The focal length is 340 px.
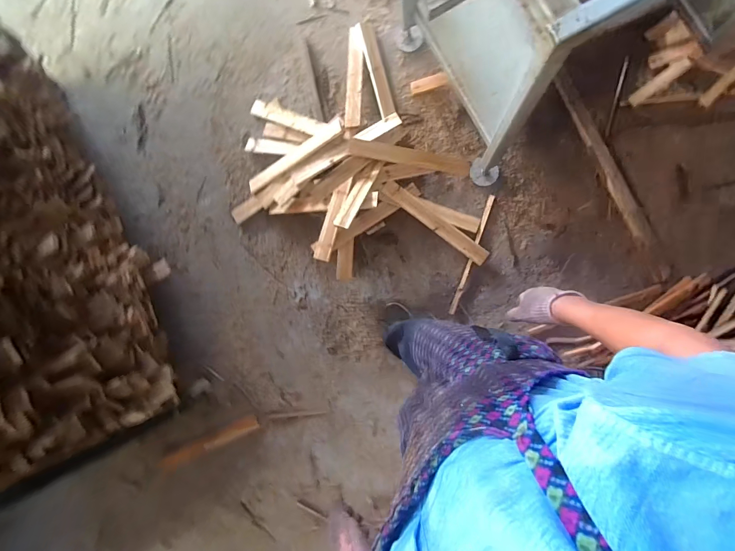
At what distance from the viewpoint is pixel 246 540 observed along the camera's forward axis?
1370mm

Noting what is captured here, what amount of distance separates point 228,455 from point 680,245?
2.02 m

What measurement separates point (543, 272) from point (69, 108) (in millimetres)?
2202

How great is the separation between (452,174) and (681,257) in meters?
0.96

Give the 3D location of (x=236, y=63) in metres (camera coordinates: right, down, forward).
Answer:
(-0.594, -0.960, 1.551)

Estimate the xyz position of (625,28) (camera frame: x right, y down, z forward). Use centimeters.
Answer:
(95.6, -91.4, 126.7)

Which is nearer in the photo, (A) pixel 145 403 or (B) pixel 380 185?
(A) pixel 145 403

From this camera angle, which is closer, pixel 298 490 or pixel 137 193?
pixel 298 490

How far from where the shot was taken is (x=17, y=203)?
104.3cm

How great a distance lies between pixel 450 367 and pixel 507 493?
0.40m

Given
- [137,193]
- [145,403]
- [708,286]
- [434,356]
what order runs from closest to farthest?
[434,356]
[145,403]
[708,286]
[137,193]

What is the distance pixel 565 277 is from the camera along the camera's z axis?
4.412 ft

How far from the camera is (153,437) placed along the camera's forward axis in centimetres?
137.9

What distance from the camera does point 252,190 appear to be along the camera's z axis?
1.50m

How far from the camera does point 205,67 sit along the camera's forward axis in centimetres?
157.5

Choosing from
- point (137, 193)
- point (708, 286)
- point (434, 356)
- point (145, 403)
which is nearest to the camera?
point (434, 356)

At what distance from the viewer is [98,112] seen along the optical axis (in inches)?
62.04

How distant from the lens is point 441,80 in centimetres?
143.4

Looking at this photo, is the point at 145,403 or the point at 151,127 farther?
the point at 151,127

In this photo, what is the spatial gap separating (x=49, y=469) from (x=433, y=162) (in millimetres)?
1532

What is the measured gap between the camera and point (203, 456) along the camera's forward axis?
142.2 cm

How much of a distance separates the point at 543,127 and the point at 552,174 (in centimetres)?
18.6

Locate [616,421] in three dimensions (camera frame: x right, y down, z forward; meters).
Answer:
(0.137, 0.080, 0.189)
